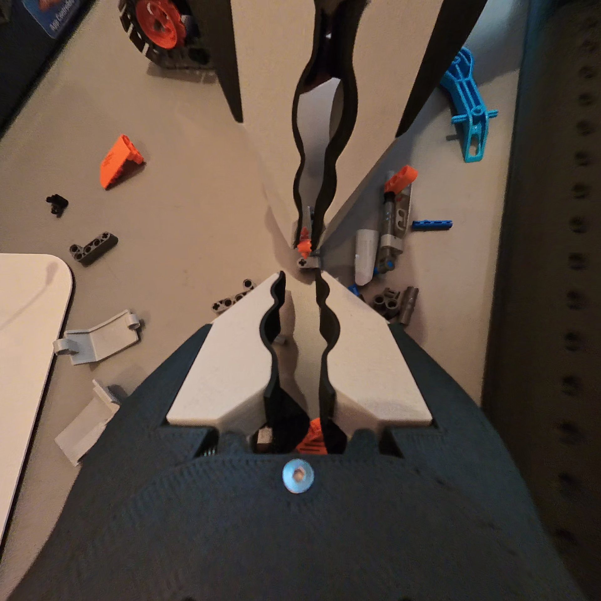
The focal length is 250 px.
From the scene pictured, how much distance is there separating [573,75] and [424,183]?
106 millimetres

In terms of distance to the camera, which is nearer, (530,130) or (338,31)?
(338,31)

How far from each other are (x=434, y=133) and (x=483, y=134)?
3.1 centimetres

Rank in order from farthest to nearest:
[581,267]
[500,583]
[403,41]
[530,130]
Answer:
[530,130]
[581,267]
[403,41]
[500,583]

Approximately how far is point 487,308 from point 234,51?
0.567 feet

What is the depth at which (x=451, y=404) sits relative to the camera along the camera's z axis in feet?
0.218

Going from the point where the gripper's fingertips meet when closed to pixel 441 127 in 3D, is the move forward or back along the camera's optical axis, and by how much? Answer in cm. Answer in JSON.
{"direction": "forward", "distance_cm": 3.2}

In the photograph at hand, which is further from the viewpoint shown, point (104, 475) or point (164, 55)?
point (164, 55)

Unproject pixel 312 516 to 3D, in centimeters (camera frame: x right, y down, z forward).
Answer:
(0.2, 3.8, 4.4)

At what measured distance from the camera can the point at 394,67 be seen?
0.085m

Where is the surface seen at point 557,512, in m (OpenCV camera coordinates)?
(0.112, 0.093, 0.110)

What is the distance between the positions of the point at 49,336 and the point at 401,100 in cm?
24.8

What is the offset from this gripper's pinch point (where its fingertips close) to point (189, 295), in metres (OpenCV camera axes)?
(-0.078, 0.012, 0.024)

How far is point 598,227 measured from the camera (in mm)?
136

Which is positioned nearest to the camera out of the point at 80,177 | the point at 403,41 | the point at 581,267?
the point at 403,41

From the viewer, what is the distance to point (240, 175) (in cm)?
19.4

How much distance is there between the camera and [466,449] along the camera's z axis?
0.057 metres

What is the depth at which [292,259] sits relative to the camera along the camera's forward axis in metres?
0.174

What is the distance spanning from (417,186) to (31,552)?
1.089ft

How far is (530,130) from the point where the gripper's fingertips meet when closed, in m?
0.175

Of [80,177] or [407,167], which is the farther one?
[80,177]

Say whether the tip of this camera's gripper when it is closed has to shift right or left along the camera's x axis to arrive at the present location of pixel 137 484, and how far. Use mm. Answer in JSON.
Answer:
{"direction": "left", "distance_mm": 33}

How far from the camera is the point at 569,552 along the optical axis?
0.106 m

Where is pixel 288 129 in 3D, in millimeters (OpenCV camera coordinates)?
(-5, -64, 94)

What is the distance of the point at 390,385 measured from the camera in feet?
0.234

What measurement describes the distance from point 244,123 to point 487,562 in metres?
0.128

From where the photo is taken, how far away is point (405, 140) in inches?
7.26
